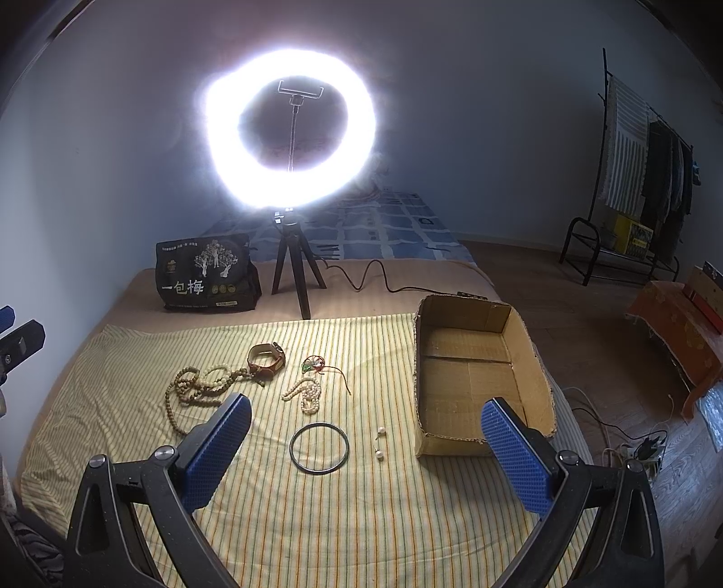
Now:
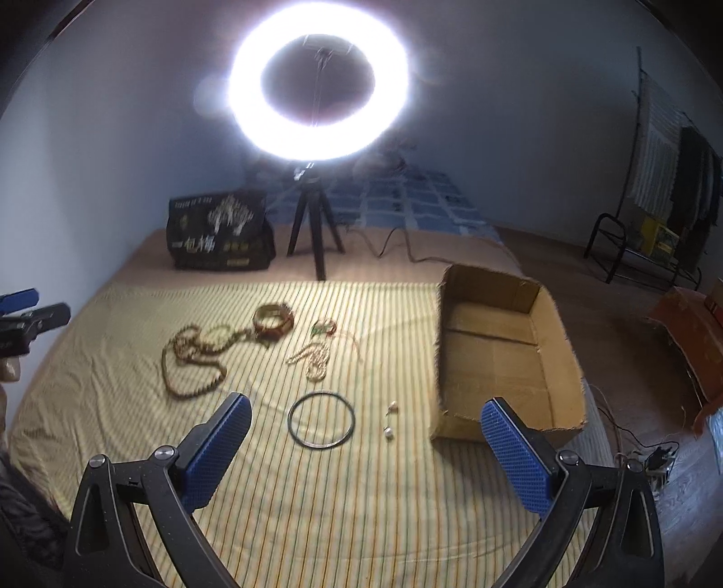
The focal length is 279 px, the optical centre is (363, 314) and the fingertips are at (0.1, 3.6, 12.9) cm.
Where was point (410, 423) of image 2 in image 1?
[397, 445]
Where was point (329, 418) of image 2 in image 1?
[325, 446]
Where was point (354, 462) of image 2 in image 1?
[351, 483]
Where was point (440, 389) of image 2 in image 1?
[421, 412]
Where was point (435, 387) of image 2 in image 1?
[417, 411]
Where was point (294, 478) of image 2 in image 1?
[301, 501]
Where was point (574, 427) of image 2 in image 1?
[546, 435]
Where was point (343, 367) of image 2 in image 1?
[334, 399]
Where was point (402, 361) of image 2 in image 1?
[386, 389]
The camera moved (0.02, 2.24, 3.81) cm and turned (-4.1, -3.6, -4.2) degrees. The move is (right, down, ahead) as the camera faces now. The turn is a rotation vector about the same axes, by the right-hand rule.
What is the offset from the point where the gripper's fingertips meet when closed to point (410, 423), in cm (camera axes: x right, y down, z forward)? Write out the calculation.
Same point in image 1: (397, 445)
Lens distortion: small
Corrected for the turn = (397, 445) rotated by (4.1, 3.6, 4.2) degrees = (405, 425)
Disparity in x = 405 - 410 = -5 px, too small to triangulate
Depth ≈ 27.8 cm
Right of the camera ≈ 4.9 cm
Down from the camera ≈ 11.6 cm
From the fingertips = (right, down, depth) - fingertips = (4.9, 11.6, 27.8) - (0.1, 3.6, 12.9) = (4.8, 8.0, 14.9) cm
Is that point where the fingertips would close? no
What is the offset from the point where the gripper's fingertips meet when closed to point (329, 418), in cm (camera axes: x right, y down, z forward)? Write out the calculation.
Same point in image 1: (325, 446)
Lens distortion: small
Corrected for the turn = (325, 446) rotated by (4.1, 3.6, 4.2) degrees = (335, 419)
Disparity in x = 335 - 329 = 6 px, too small to triangulate
Depth ≈ 28.0 cm
Right of the camera ≈ -3.7 cm
Down from the camera ≈ 11.0 cm
From the fingertips = (right, down, depth) - fingertips = (-3.7, 11.0, 28.0) - (0.1, 3.6, 12.9) = (-3.8, 7.4, 15.1) cm
Is that point where the fingertips would close? no
